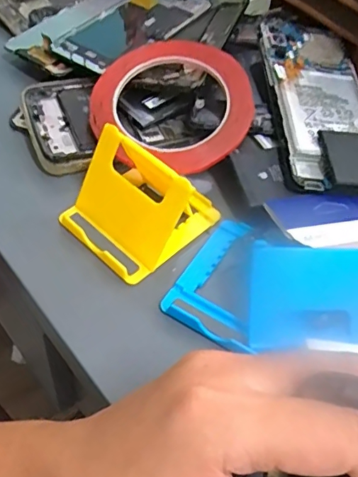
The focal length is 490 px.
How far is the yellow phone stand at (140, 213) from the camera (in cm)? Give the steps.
Opposite edges: (104, 125), (214, 224)
Actual size ≈ 9.1 cm
Size in the image = √((214 − 104)² + (224 − 125)²) = 148 px
Depth = focal length × actual size ÷ size in the image = 490 × 9.1 ÷ 148 = 30.1 cm
